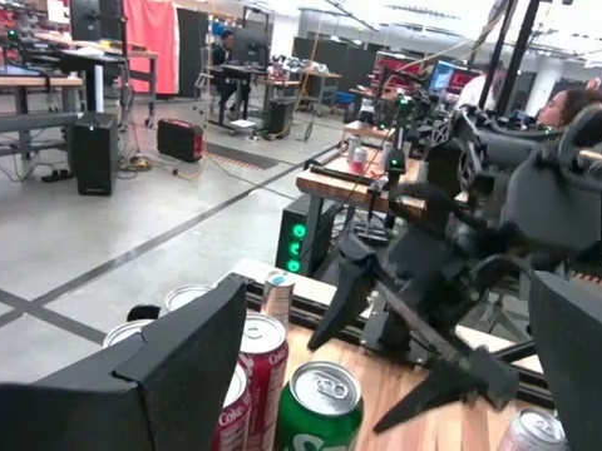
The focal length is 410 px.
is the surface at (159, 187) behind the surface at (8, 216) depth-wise Yes
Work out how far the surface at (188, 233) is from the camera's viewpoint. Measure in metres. 3.04 m
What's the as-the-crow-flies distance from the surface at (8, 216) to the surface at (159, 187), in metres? 1.19 m
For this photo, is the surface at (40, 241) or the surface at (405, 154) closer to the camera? The surface at (405, 154)
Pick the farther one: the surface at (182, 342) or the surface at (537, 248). The surface at (537, 248)
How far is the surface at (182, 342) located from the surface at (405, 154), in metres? 2.04 m
